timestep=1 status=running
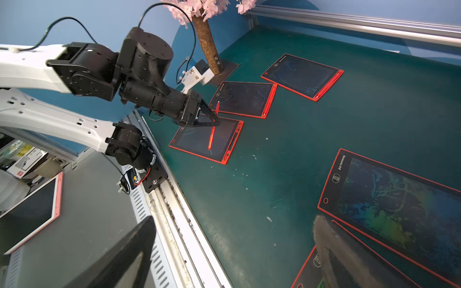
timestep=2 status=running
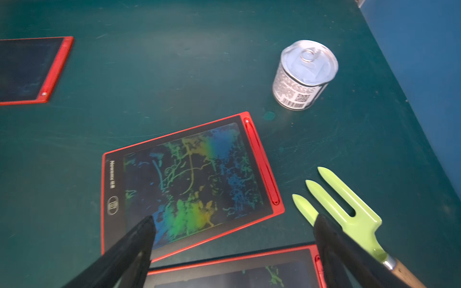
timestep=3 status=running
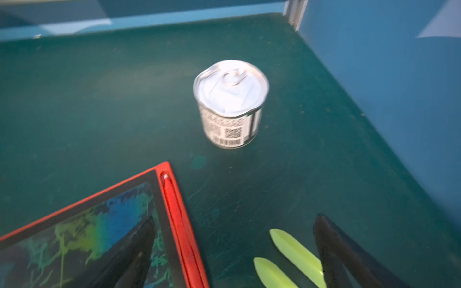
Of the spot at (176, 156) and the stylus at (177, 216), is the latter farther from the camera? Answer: no
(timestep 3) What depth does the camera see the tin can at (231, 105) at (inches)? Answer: 6.5 inches
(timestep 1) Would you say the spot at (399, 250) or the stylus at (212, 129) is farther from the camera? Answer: the stylus at (212, 129)
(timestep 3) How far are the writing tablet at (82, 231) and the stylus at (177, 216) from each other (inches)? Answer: 3.4 inches
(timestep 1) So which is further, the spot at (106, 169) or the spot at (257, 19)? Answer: the spot at (257, 19)
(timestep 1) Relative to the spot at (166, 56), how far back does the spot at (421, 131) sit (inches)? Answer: 3.3 inches
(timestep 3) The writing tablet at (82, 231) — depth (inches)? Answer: 6.0 inches
